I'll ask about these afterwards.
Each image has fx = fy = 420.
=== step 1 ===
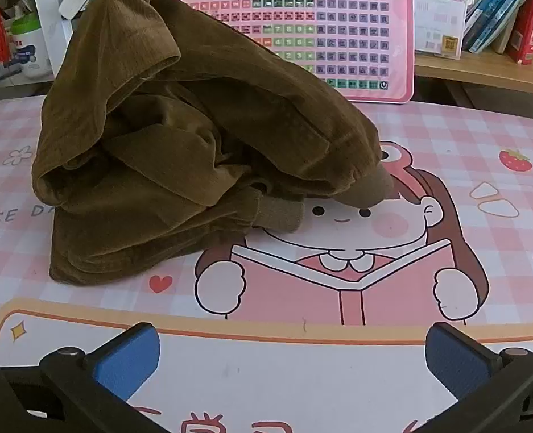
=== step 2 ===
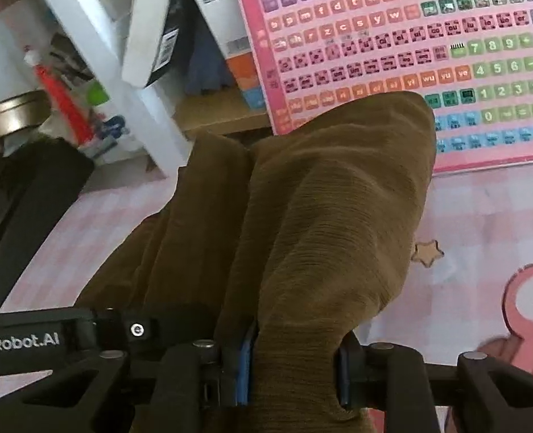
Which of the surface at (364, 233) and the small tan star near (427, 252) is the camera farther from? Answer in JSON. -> {"result": "small tan star near (427, 252)"}
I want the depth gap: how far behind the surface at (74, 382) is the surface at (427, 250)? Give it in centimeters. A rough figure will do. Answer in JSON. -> {"result_cm": 18}
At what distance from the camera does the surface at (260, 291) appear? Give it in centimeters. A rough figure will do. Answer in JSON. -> {"result_cm": 13}
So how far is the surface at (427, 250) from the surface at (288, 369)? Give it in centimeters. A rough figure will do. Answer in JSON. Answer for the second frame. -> {"result_cm": 17}
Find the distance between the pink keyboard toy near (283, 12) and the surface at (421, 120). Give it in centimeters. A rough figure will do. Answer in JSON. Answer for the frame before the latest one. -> {"result_cm": 20}
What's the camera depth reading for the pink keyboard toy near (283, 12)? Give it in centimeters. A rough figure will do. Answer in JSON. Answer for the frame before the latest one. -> {"result_cm": 46}
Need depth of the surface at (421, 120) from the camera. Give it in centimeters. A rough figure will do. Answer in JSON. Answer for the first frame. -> {"result_cm": 45}
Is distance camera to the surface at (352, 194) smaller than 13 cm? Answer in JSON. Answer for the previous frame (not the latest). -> {"result": false}
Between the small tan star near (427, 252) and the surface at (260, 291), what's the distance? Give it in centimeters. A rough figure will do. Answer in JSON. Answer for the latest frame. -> {"result_cm": 16}
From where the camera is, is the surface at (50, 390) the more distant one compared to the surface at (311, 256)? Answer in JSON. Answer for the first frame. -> {"result": false}
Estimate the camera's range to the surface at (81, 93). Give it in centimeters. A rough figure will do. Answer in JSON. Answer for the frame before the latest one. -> {"result_cm": 26}
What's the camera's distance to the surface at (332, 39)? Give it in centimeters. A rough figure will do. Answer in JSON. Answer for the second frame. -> {"result_cm": 28}
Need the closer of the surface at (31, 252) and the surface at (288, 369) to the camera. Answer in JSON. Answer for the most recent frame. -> {"result": "surface at (288, 369)"}
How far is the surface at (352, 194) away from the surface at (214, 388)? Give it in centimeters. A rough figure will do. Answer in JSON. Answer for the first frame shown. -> {"result_cm": 17}
